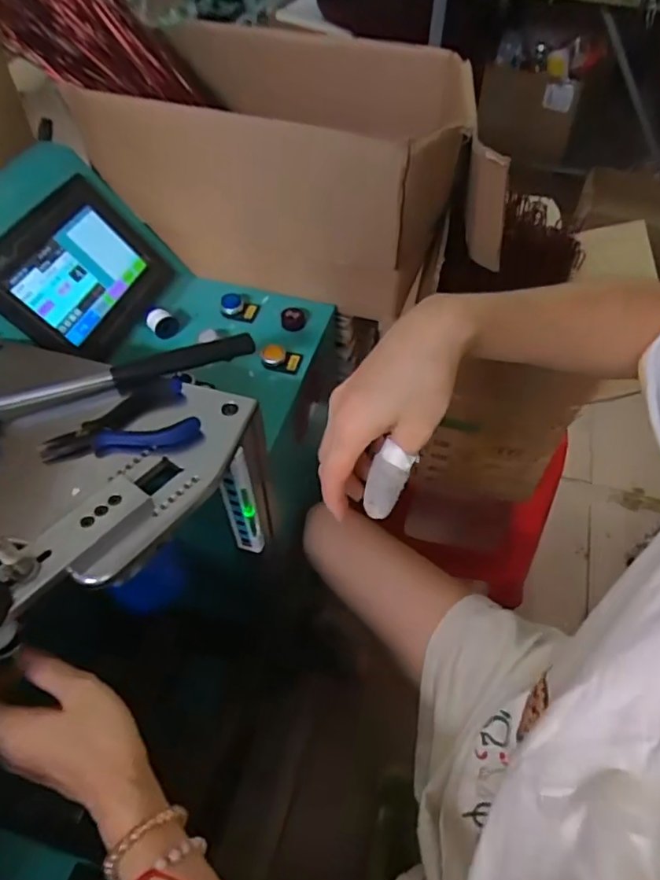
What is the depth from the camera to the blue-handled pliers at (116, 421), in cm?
48.0
